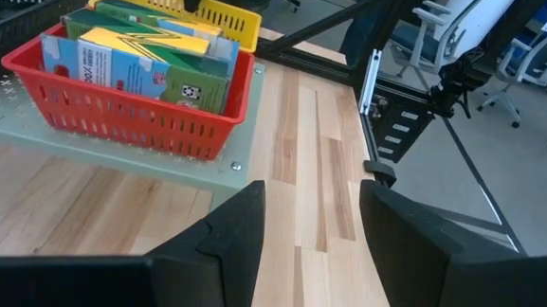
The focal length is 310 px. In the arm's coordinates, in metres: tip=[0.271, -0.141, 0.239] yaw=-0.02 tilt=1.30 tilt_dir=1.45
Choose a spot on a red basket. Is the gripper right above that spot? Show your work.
Red basket: at (125, 121)
Spot straight below the gripper: below the image
Gap right in the image ≈ -0.108 m
Gap up in the image ≈ 0.110 m
Image right, in the arm's axes = (cos(yaw), sin(yaw)) = (cos(-0.02), sin(-0.02)) = (1.000, -0.020)
Image up, in the arm's axes = (-sin(yaw), cos(yaw)) = (0.020, 1.000)
Move = gap right × image right + gap up × image up = -0.108 × (1.000, -0.020) + 0.110 × (0.020, 1.000) = (-0.106, 0.112) m
Goal = tip + move = (0.271, -0.141) + (-0.106, 0.112) = (0.165, -0.029) m
Length of the move = √((-0.106)² + 0.112²) = 0.154 m
Lined up (within 0.02 m)? 0.154 ≥ 0.02, so no
